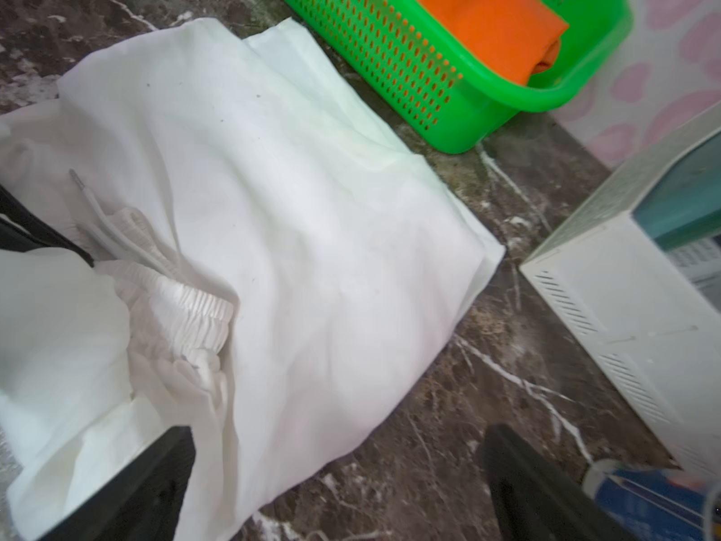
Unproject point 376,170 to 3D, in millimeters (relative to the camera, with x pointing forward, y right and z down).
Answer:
(250, 12, -76)

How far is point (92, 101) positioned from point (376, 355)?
0.269m

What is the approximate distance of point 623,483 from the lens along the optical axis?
0.722ft

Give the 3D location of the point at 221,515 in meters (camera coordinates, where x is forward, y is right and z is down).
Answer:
(0.155, -0.075, 0.122)

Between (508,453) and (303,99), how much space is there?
263 millimetres

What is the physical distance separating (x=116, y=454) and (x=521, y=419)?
0.850 feet

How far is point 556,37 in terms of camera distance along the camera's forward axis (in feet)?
0.877

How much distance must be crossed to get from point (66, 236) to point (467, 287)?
27.7 centimetres

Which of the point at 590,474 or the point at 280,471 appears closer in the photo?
the point at 280,471

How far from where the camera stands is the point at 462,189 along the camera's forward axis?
0.308 m

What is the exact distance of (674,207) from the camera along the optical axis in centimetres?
20.5

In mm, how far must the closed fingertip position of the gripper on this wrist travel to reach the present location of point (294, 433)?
105

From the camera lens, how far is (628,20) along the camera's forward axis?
0.310m

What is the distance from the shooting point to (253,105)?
0.243 m

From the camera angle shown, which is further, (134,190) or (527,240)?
(527,240)

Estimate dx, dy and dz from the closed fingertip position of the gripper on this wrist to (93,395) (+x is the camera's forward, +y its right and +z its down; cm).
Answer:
(2.3, -10.5, -0.2)

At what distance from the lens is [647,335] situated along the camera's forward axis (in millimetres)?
240

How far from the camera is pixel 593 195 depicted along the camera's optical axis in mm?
352

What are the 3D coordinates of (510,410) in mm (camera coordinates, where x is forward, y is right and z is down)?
(243, 114, 100)

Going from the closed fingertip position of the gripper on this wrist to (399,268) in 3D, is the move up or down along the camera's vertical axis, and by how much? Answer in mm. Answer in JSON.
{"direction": "up", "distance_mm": 52}

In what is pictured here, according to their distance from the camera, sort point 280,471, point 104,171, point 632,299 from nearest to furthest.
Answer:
1. point 280,471
2. point 104,171
3. point 632,299

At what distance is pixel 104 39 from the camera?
24.3 cm

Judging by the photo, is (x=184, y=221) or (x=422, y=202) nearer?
(x=184, y=221)

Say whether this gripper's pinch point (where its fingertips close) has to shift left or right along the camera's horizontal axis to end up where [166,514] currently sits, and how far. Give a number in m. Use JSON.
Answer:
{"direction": "left", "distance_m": 0.045}

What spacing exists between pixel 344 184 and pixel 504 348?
7.14 inches

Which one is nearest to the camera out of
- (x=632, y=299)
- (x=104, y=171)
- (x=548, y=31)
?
(x=104, y=171)

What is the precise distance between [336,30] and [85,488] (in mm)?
353
